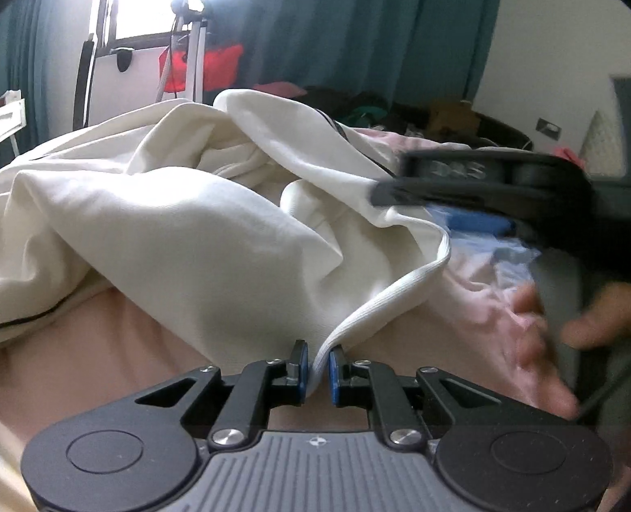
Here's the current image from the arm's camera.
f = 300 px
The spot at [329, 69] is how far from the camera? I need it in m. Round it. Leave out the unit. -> 1.5
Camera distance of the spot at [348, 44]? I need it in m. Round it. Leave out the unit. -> 1.5
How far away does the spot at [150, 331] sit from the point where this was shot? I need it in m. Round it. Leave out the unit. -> 0.2
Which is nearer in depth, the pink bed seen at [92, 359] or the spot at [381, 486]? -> spot at [381, 486]
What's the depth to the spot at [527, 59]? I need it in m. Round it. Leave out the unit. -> 1.3
